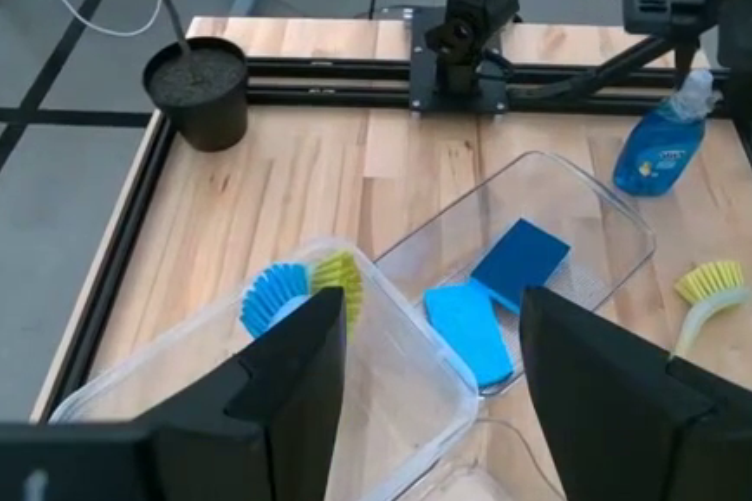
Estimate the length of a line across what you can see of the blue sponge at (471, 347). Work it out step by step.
Real size ≈ 10.1 cm
Edges: (451, 286), (484, 385)
Size in pixels = √((484 - 451)² + (385 - 286)²) = 104 px
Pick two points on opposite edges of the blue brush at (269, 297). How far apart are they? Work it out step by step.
Real size ≈ 6.2 cm
Edges: (241, 320), (306, 268)
Size in pixels = √((306 - 241)² + (320 - 268)²) = 83 px
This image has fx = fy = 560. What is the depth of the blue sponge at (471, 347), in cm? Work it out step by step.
Depth = focal length · real size / size in pixels = 560 · 10.1 / 104 = 54.4 cm
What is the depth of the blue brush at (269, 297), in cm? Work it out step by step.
Depth = focal length · real size / size in pixels = 560 · 6.2 / 83 = 41.8 cm
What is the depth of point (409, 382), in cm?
53.5
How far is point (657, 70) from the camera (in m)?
0.757
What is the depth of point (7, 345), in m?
1.457
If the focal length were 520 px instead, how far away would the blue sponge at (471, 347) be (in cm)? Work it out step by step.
Depth = focal length · real size / size in pixels = 520 · 10.1 / 104 = 50.5 cm
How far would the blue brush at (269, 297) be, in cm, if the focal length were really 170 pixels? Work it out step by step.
Depth = focal length · real size / size in pixels = 170 · 6.2 / 83 = 12.7 cm
